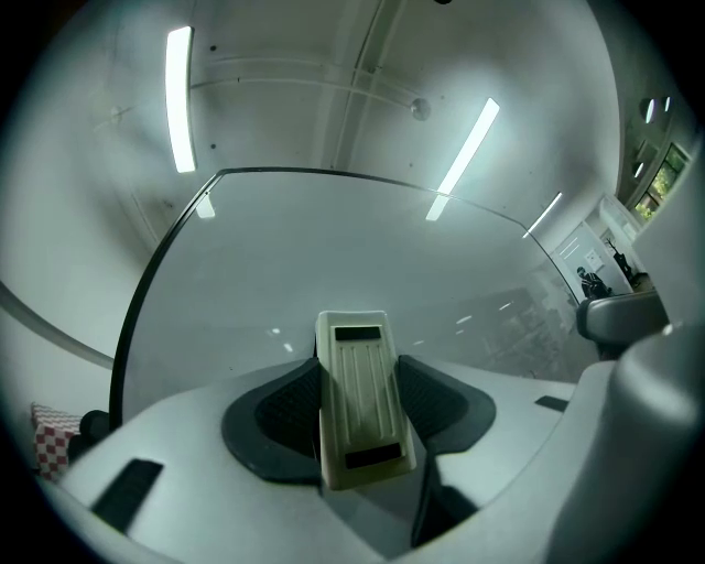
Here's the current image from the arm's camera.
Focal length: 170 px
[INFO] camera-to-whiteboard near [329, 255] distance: 19.4 centimetres
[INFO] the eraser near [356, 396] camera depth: 8.6 centimetres
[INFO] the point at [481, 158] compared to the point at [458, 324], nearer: The point at [458, 324]
